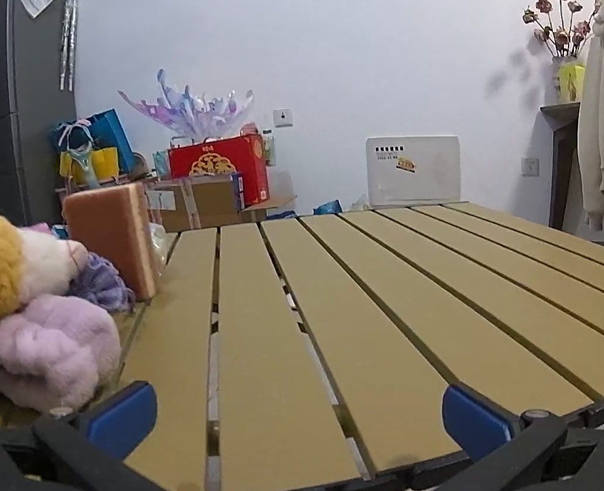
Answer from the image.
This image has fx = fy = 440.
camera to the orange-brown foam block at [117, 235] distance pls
0.3m.
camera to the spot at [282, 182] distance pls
2.1m.
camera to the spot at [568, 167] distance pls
1.8m.
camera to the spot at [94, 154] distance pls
1.9m.
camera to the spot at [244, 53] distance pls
2.0m.
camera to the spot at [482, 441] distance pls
0.1m.
